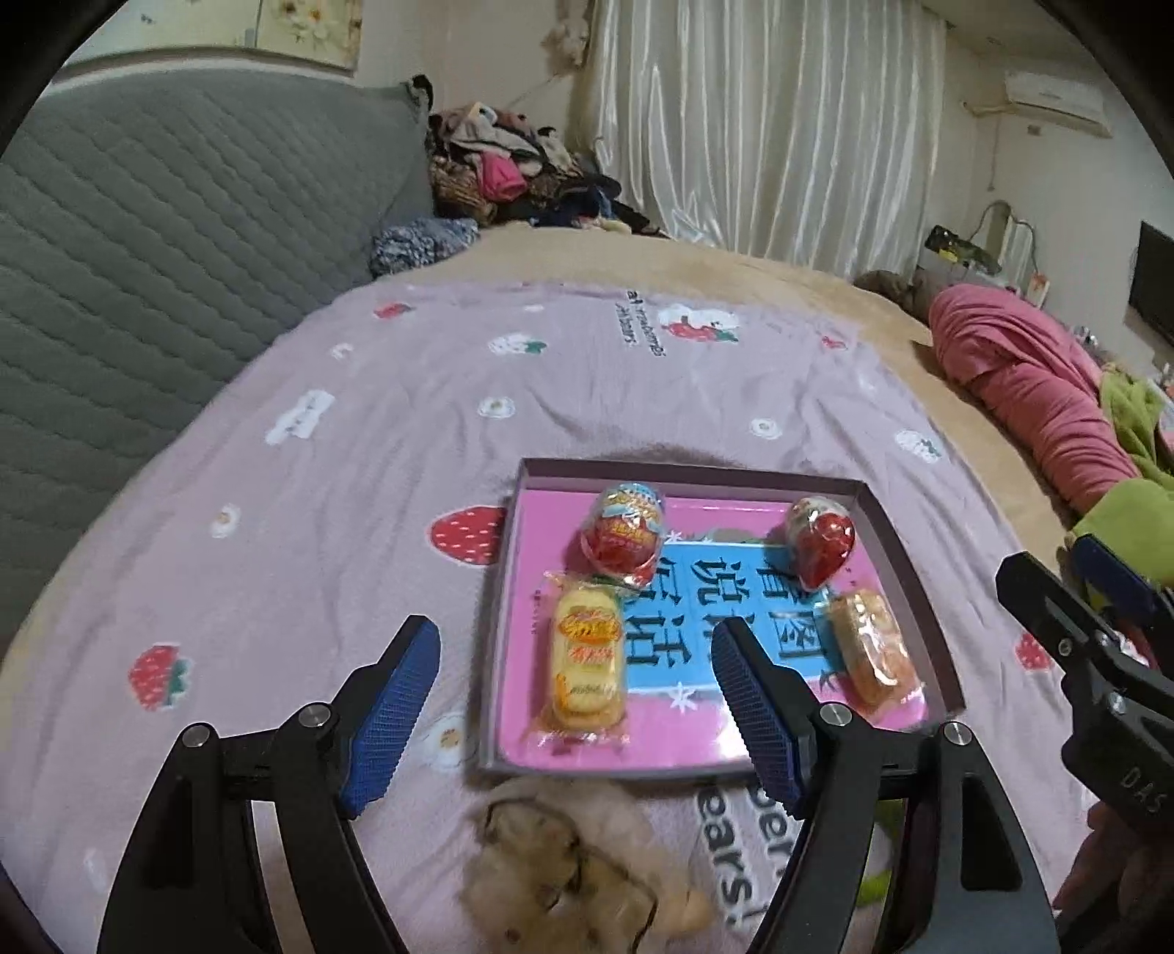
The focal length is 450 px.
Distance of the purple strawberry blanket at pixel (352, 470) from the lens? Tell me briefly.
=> Roughly 358mm from the viewpoint.
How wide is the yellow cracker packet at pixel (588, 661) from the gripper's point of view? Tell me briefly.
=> Something like 42mm.
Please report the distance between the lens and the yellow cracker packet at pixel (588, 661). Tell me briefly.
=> Its depth is about 230mm.
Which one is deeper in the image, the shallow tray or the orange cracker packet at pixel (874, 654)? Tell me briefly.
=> My answer is the shallow tray.
